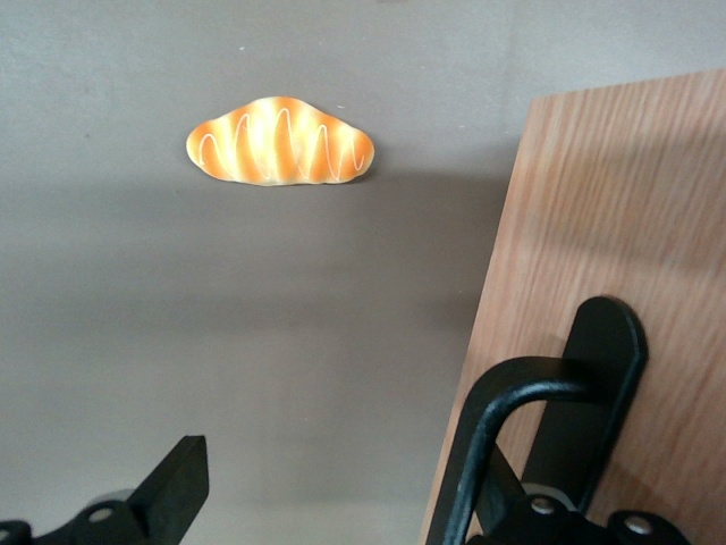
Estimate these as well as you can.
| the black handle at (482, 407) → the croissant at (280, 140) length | 24.3 centimetres. |
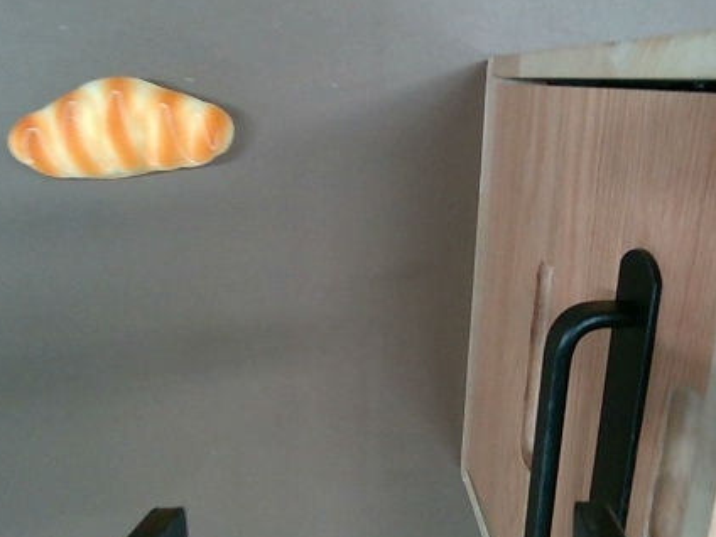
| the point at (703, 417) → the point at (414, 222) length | 31.9 centimetres. |
